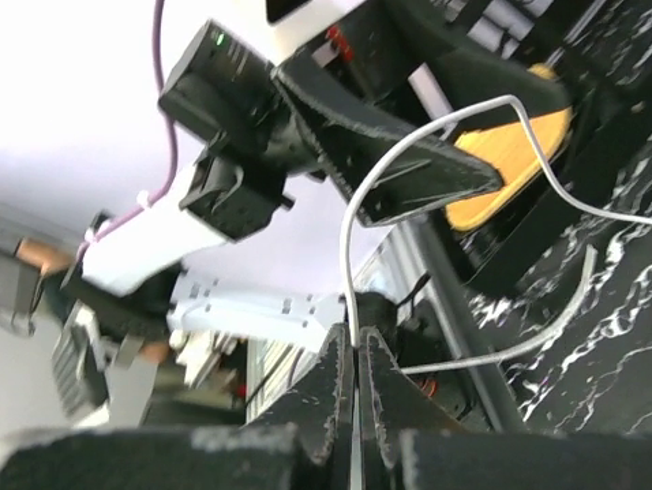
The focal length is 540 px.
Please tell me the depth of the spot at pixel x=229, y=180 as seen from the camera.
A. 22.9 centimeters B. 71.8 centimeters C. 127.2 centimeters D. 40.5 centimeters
D.
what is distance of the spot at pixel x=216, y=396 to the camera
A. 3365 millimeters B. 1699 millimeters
B.
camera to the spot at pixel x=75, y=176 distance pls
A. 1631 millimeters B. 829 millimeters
B.
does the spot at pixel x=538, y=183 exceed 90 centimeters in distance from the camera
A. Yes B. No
B.
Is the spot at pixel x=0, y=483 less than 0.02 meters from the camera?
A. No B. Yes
A.
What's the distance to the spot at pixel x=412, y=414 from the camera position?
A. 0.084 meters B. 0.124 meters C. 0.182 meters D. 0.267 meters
A.
